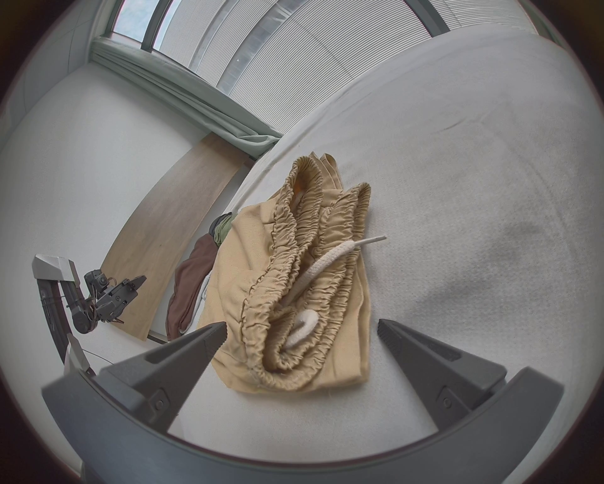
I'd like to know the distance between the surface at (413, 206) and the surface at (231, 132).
135.9 centimetres.
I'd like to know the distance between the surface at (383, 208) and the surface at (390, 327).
8.0 centimetres.
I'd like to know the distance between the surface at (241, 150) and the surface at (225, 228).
112.2 centimetres.
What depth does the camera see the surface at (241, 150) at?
122.3 centimetres.
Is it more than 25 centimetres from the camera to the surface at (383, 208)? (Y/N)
N.
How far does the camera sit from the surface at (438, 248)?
6.8 centimetres.
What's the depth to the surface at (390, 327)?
6.3 centimetres.
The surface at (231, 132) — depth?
101.7 centimetres.
